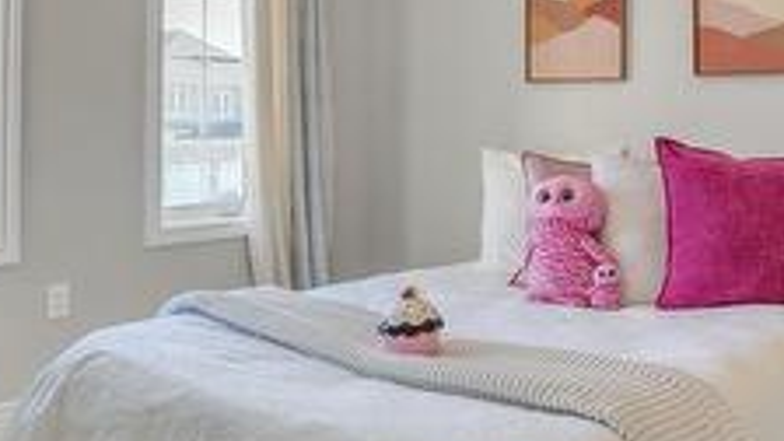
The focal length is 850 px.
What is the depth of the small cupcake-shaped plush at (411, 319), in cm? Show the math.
Edge pixels: (411, 284), (411, 354)
Actual size ≈ 15.9 cm
Size in pixels = 354 − 284 = 70 px
Distance = focal length × actual size / size in pixels = 850 × 15.9 / 70 = 193.1 cm
